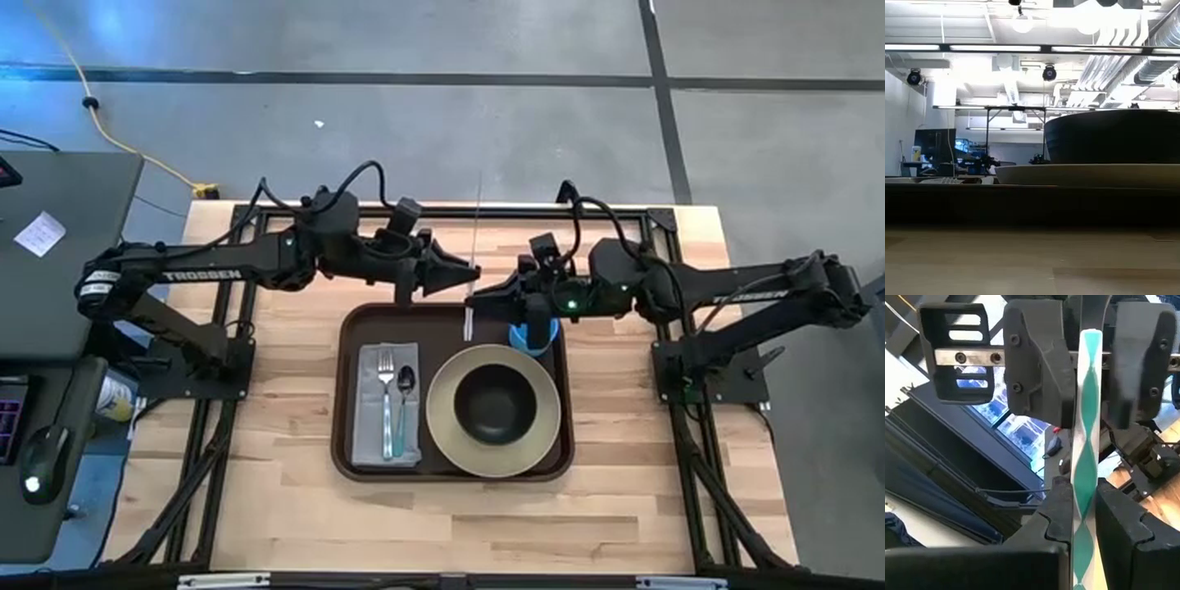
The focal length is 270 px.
[request] How much more remote from the camera is point (982,433) than the striped straw at (1083,425)?
A. 4514 mm
B. 3061 mm
[reply] B. 3061 mm
[request] Compare the depth of point (1166,470) and point (937,346). Which is farther?
A. point (937,346)
B. point (1166,470)
[reply] B. point (1166,470)
[request] is point (1171,447) behind point (1037,514) depth-wise
A. Yes
B. No
[reply] A. Yes
[request] What's the camera depth reading for point (1067,441)?
A. 641 mm
B. 1035 mm
C. 1671 mm
D. 2699 mm
[reply] B. 1035 mm
[request] Estimate, in the real 3D scene, the distance from point (1171,447) to the striped straw at (1083,425).
A. 362 mm
B. 627 mm
[reply] B. 627 mm
